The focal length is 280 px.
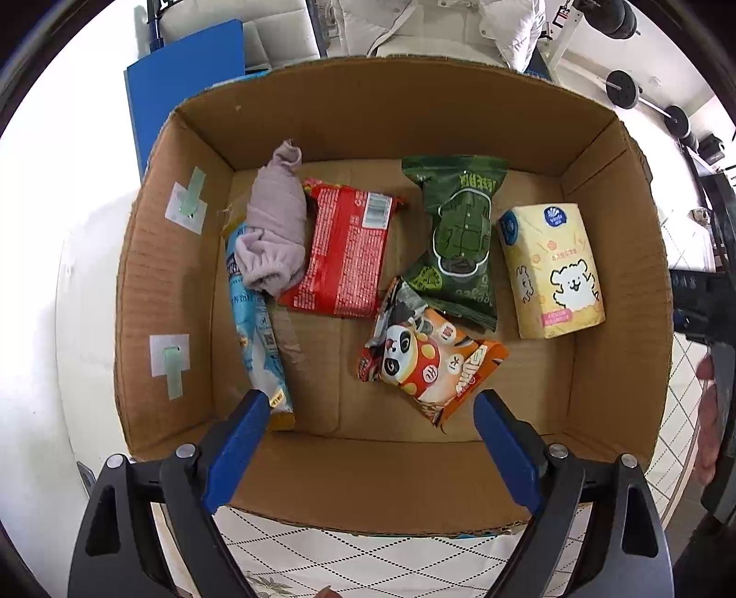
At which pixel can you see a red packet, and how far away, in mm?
(345, 251), 191 mm

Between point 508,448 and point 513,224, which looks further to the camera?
point 513,224

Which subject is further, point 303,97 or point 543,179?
point 543,179

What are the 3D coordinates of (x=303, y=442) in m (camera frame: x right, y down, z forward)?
(-0.051, 0.102, 0.200)

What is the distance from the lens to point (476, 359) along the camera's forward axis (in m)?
0.174

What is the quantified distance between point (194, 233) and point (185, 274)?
3.6 cm

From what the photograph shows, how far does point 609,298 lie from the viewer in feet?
0.512

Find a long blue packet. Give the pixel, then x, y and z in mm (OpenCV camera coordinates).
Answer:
[255,331], at (-86, 14, 200)

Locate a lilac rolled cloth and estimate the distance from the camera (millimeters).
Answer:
(274, 230), 181 millimeters

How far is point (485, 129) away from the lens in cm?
16.8

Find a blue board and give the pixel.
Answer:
[184, 88]

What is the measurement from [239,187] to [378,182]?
133 millimetres

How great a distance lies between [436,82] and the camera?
0.130 metres

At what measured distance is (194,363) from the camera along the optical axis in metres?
0.202

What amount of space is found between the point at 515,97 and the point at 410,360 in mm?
192

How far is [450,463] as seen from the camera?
0.170 m

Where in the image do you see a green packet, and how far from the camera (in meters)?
(462,234), 0.169 meters

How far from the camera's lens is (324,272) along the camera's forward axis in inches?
7.40

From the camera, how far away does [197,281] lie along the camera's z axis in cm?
20.5

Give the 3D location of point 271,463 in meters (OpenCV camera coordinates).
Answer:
(-0.065, 0.101, 0.160)

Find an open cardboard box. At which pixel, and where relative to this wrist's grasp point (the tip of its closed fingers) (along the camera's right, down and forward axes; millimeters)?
[165, 294], offset (-151, -48, 39)

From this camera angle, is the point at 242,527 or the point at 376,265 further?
the point at 242,527

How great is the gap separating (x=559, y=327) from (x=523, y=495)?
0.130 m
